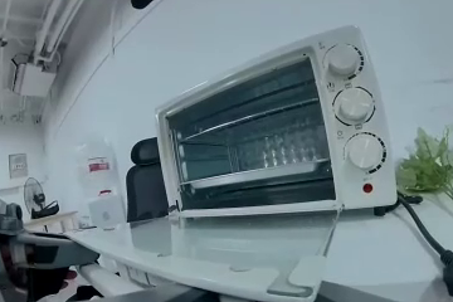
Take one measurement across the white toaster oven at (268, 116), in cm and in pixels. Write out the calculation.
Actual size: about 24.1 cm
Edges: (258, 60), (286, 214)
Size in pixels = sqrt((286 - 258)^2 + (214 - 60)^2) = 157 px
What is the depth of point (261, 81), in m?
0.29
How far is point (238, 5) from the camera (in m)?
0.74
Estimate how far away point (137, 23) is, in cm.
108.9
